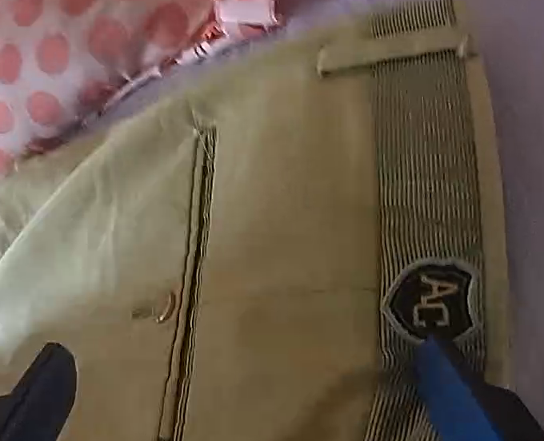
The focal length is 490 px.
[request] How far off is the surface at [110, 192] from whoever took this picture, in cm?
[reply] 20.6
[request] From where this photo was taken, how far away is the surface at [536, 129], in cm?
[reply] 13.8
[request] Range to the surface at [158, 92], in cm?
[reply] 29.4
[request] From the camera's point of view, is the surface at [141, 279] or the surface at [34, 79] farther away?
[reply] surface at [34, 79]
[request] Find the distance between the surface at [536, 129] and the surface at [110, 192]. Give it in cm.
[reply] 16.9
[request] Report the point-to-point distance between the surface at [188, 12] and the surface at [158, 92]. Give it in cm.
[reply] 5.4
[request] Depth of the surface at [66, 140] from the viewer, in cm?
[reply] 33.9
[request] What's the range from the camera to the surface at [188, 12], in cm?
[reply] 28.3
